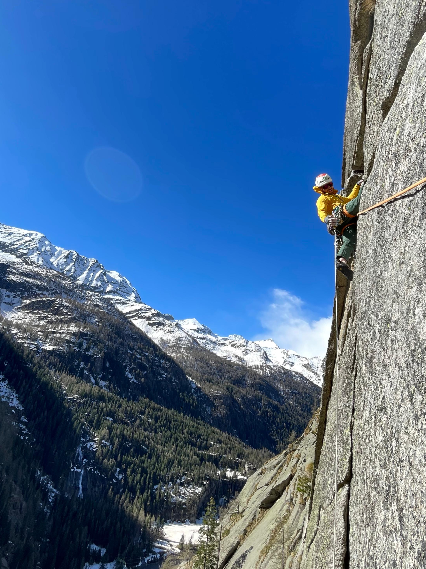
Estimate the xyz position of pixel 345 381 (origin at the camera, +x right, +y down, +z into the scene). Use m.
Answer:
(2.56, 1.79, 7.04)

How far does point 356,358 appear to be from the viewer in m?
6.26

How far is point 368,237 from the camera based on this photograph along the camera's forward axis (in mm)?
6012

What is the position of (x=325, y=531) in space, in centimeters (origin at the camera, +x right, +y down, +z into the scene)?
(205, 447, 705)

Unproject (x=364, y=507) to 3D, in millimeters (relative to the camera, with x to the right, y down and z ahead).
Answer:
(1998, 2894, 5054)

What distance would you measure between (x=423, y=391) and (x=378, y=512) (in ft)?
6.18

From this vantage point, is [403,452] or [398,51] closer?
[403,452]

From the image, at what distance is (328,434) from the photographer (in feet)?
26.9

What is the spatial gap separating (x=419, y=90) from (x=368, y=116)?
10.3ft

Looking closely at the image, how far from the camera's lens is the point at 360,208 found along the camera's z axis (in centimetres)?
667

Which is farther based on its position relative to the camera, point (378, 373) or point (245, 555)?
point (245, 555)

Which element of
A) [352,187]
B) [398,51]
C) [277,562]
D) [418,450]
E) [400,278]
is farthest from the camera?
[277,562]

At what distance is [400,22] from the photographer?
5174 mm

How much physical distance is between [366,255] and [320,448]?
6.12 m

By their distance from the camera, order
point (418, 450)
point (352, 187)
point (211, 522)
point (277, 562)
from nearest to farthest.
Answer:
point (418, 450) → point (352, 187) → point (277, 562) → point (211, 522)

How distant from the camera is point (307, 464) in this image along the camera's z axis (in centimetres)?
1851

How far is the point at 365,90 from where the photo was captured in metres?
7.75

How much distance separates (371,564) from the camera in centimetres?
461

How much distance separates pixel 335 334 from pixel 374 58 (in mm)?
6778

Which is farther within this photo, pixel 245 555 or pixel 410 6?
pixel 245 555

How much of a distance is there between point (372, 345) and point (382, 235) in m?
1.67

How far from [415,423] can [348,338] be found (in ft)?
10.8

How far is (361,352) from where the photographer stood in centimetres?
593
